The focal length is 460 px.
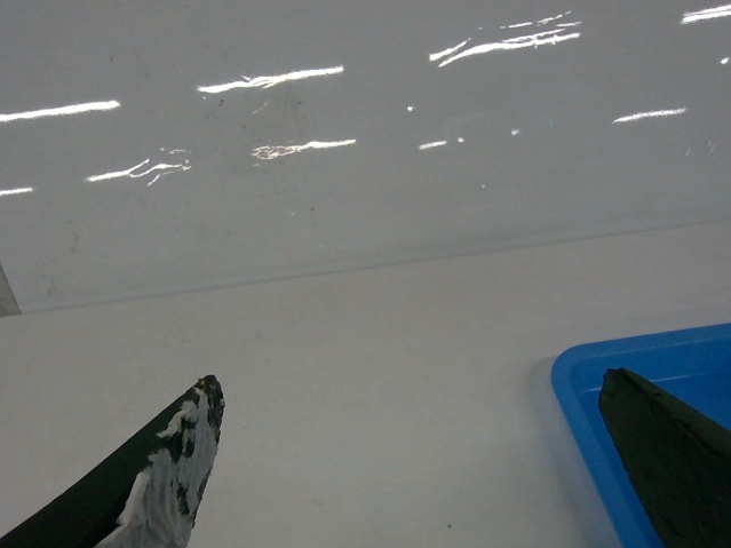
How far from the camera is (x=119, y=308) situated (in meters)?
0.51

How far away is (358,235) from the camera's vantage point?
0.51 metres

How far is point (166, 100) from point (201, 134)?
0.146 feet

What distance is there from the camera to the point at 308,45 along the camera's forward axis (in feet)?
1.46

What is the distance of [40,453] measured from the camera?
14.93 inches

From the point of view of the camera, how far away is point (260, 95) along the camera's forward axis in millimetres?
462

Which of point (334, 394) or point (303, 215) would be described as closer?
point (334, 394)

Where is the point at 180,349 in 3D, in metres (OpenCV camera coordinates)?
(-0.178, 0.073, 0.448)

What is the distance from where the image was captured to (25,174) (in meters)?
0.49

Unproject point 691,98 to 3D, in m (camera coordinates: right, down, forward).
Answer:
(0.327, -0.176, 0.460)

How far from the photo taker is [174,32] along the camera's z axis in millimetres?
441

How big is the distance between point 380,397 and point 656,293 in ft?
0.88

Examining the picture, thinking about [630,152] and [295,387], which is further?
[630,152]

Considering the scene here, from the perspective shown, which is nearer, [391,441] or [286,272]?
[391,441]

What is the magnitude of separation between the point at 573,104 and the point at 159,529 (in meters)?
0.50

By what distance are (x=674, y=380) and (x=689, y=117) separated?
11.34 inches

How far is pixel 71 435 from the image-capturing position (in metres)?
0.39

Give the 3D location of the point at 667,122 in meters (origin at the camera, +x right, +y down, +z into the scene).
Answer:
(0.308, -0.154, 0.468)

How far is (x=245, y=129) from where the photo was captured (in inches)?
18.62

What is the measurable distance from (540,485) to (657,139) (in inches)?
14.88

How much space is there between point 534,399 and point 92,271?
0.48 meters

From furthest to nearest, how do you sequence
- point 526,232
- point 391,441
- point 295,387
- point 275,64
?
point 526,232 > point 275,64 > point 295,387 > point 391,441

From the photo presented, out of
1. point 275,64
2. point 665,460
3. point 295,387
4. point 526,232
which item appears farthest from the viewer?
point 526,232
